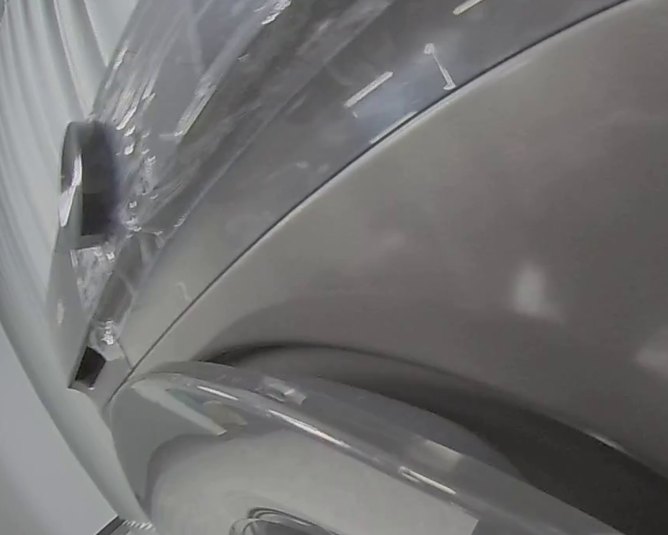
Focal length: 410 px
[request] What is the Euclidean distance between the surface at <459, 305> and the surface at <102, 279>? Tell me briefly.
[reply] Close to 7.6 inches.
[request] Where along the depth axis is the surface at <459, 305>, counting from the camera? Tell me briefly.
[reply] Around 3.8 inches.
[request] How far into the scene is the surface at <399, 327>, counting from the camera? Tell me briefly.
[reply] 4.3 inches from the camera.
[request] Estimate depth: the surface at <421, 347>. Tell me briefly.
[reply] About 4.2 inches.
[request] Find the depth of the surface at <396, 11>. Answer in a sentence.
[reply] It's about 3.3 inches away.
